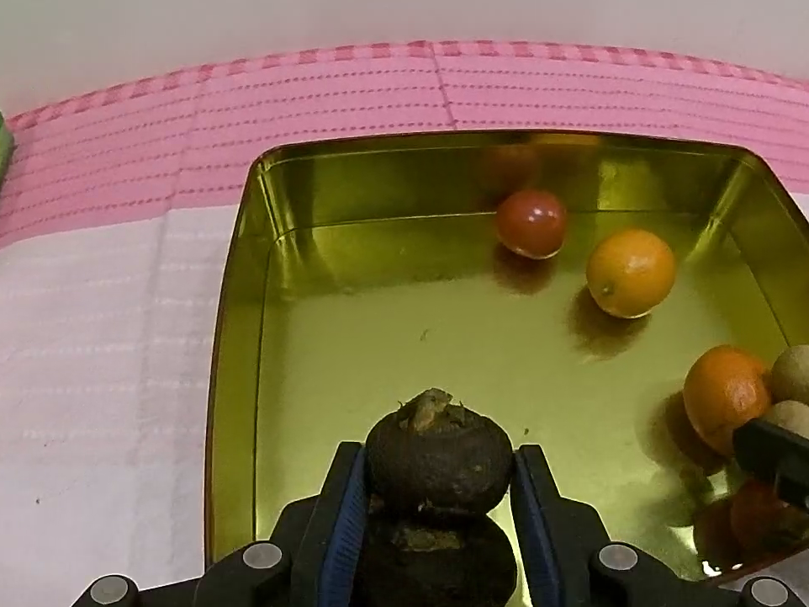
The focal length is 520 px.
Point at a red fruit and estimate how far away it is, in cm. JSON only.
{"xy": [530, 218], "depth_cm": 20.6}
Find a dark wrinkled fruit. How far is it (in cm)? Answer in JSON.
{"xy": [436, 461], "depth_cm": 10.4}
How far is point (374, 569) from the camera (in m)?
0.11
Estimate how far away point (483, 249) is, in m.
0.23
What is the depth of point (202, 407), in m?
0.18
